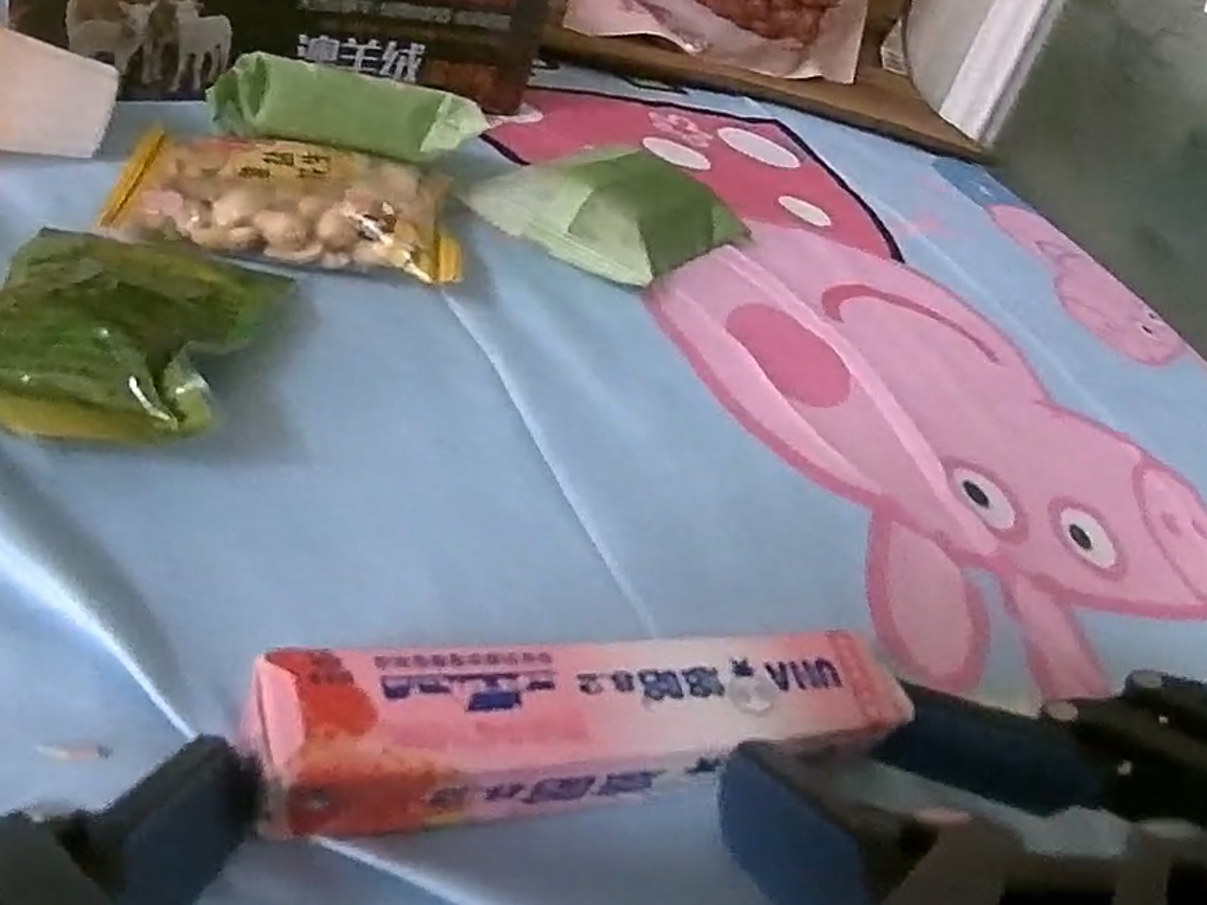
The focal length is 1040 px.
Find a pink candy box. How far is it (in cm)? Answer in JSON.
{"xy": [366, 741], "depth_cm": 14.7}
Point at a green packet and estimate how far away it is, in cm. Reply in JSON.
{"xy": [288, 99], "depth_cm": 27.0}
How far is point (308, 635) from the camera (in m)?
0.183
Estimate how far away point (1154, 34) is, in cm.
53.4
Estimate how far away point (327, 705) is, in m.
0.148
